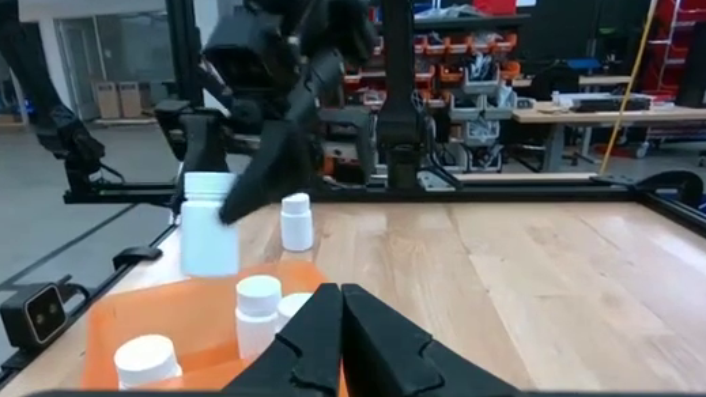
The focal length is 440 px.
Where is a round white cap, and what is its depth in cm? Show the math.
Location: (257, 288)
Edges: (237, 295), (280, 295)
Span in pixels = 280 - 237 = 43 px
Actual span ≈ 3.4 cm
Depth = focal length × actual span / span in pixels = 440 × 3.4 / 43 = 34.8 cm
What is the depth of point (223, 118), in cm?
35.3
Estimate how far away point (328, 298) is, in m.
0.093
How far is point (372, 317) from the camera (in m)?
0.083
